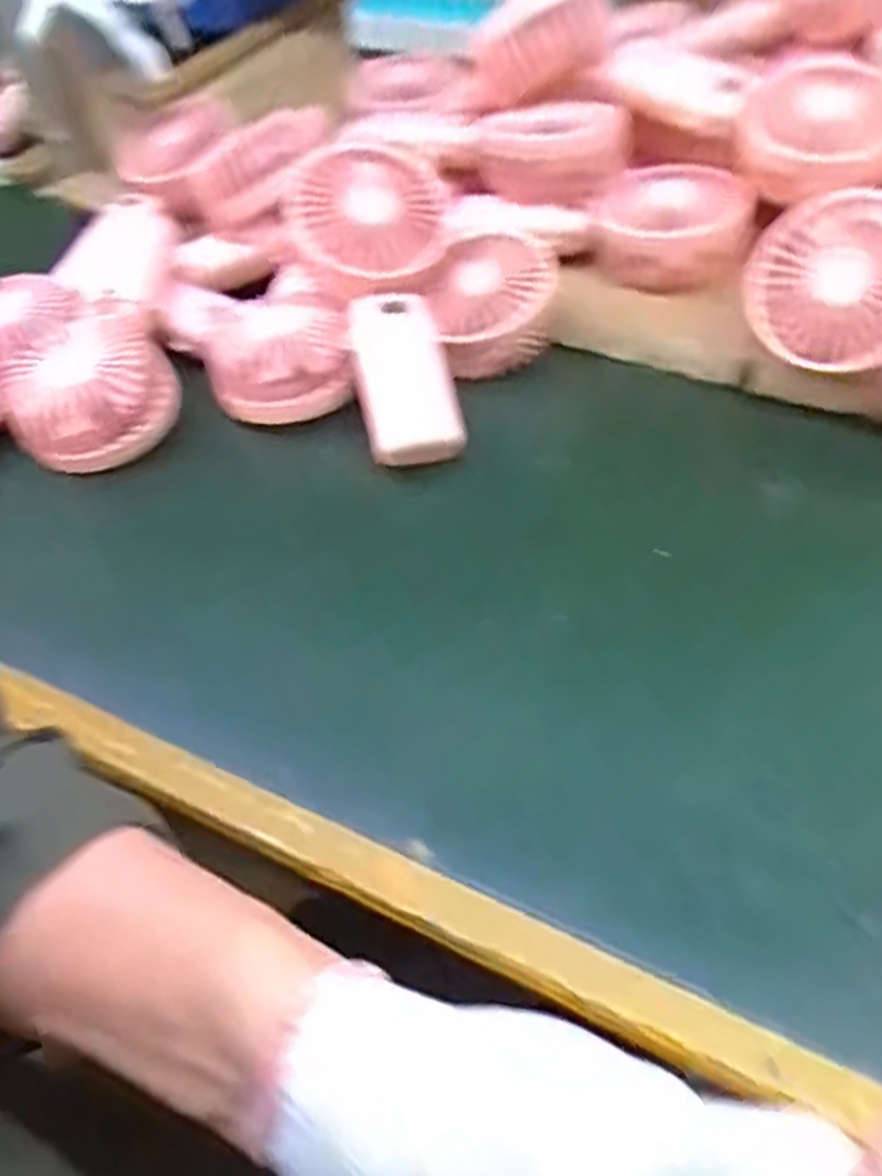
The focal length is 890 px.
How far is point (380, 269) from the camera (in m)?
0.471
